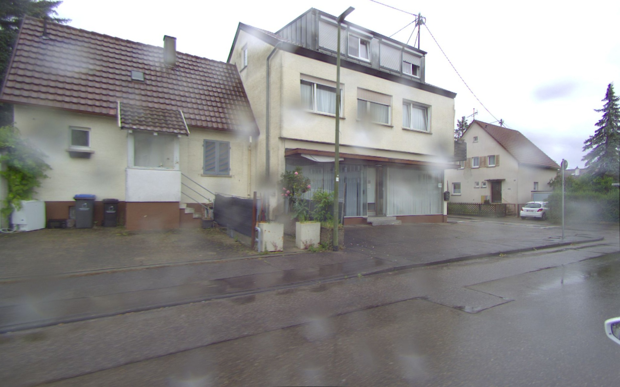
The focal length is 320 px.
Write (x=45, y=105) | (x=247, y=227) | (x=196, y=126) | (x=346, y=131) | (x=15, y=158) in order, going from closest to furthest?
(x=247, y=227) < (x=15, y=158) < (x=45, y=105) < (x=196, y=126) < (x=346, y=131)

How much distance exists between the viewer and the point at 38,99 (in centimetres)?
973

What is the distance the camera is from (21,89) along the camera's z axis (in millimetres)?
9647

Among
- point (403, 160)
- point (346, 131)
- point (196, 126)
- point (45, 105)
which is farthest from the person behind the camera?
point (403, 160)

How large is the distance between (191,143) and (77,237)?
203 inches

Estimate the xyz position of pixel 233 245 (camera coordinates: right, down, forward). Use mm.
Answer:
(-2085, 1273, 8439)

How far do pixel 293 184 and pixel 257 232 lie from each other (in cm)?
334

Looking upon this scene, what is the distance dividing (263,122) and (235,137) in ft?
4.69

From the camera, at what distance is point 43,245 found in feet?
24.9

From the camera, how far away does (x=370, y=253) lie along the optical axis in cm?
813

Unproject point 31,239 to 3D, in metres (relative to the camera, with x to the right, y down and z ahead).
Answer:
(-7.04, 1.04, 7.98)

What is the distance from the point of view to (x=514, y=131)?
38691 millimetres

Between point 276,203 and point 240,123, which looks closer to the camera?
point 276,203

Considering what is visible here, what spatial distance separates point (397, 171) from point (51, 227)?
13.8 meters

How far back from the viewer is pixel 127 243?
818 cm

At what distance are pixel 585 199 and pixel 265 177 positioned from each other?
82.7 ft

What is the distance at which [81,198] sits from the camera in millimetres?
9984

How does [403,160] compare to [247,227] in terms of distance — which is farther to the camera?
[403,160]

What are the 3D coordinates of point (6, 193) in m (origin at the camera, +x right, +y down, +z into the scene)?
(-8.76, -0.05, 9.10)

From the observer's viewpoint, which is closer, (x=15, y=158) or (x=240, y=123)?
(x=15, y=158)

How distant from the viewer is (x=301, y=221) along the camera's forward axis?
885 centimetres

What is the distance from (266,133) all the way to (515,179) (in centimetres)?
2891

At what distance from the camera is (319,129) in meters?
12.6
